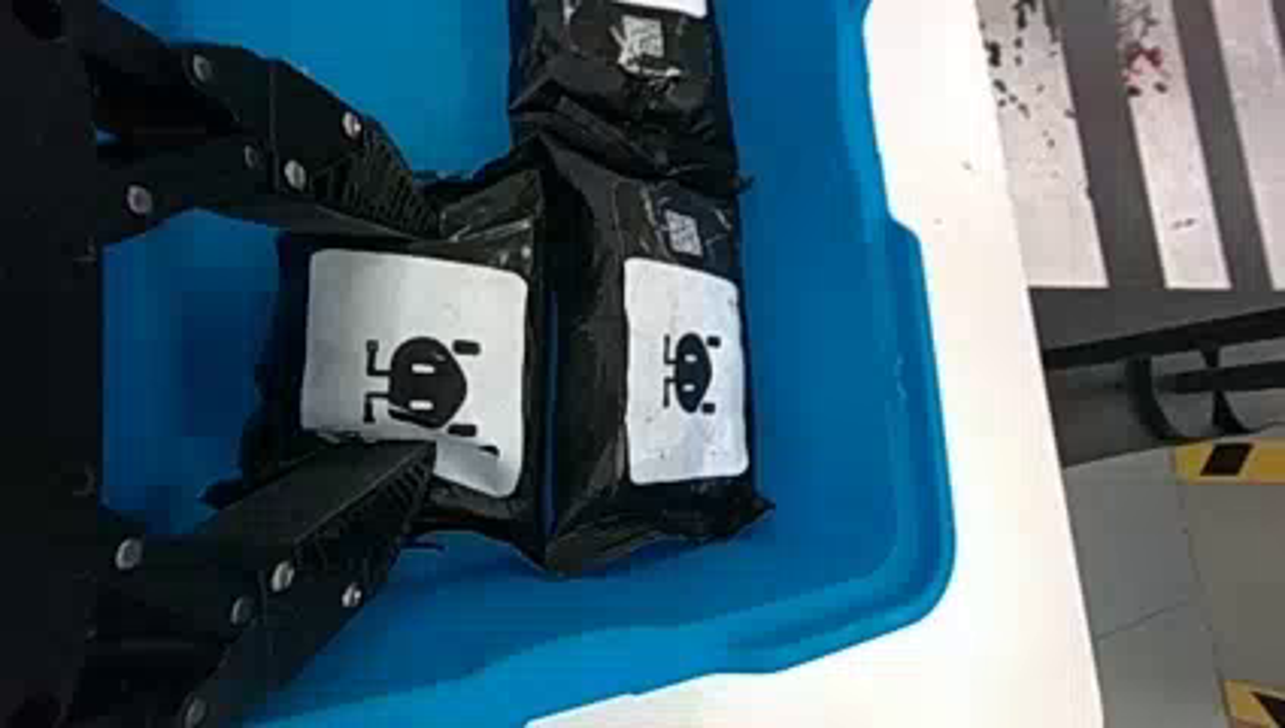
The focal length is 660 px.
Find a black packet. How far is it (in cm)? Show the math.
Pixel: (653, 417)
Opposite edges: (659, 536), (664, 179)
Size in pixels = √((664 − 659)² + (536 − 179)²) = 357 px
Actual size ≈ 11.4 cm
Distance = focal length × actual size ÷ size in pixels = 660 × 11.4 ÷ 357 = 21.1 cm
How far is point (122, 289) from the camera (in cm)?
16.8
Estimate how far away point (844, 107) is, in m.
0.215
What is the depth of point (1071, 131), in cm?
179.7
